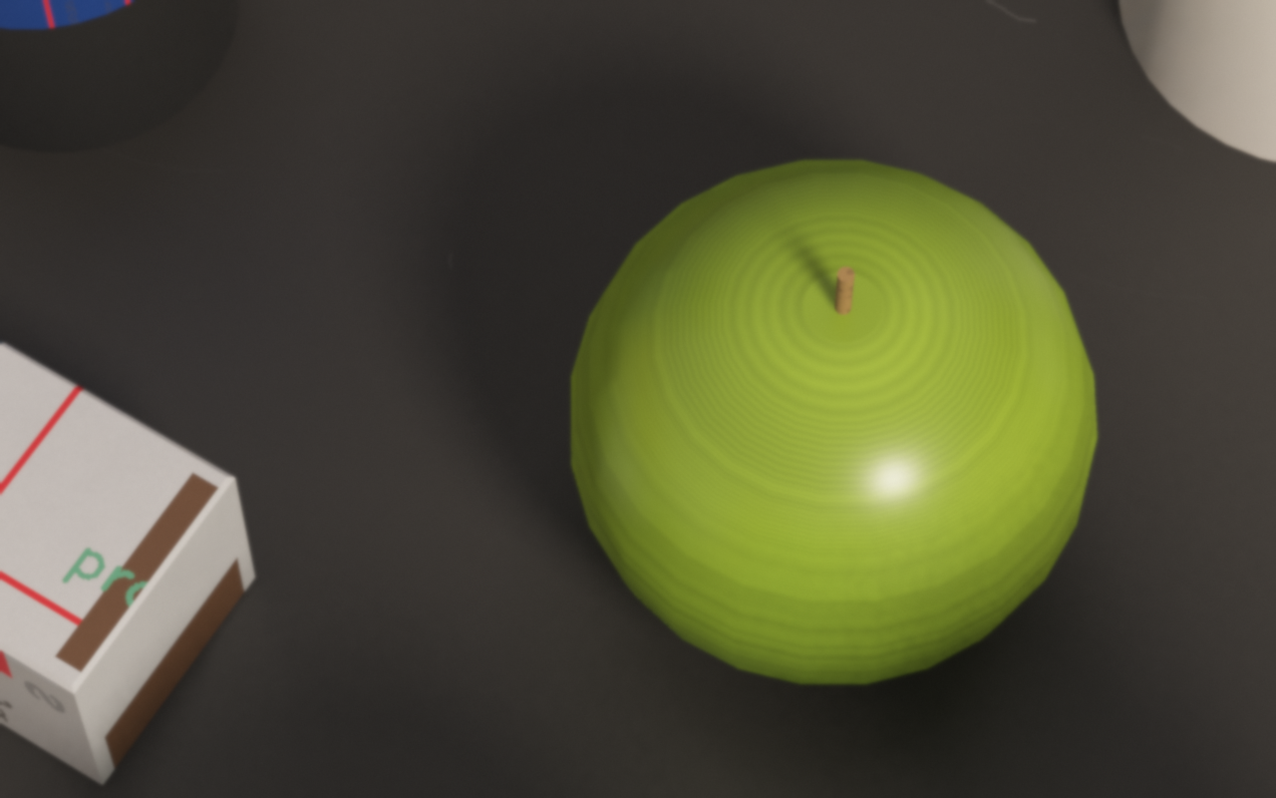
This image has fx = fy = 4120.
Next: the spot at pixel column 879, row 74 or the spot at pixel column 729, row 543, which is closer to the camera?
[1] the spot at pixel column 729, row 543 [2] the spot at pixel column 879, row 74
[1] the spot at pixel column 729, row 543
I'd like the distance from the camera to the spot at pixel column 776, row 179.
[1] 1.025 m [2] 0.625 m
[2] 0.625 m
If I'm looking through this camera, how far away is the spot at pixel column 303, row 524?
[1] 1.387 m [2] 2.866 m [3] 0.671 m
[3] 0.671 m
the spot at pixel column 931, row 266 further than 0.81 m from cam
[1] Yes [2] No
[2] No
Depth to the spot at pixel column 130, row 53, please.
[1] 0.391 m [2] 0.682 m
[2] 0.682 m
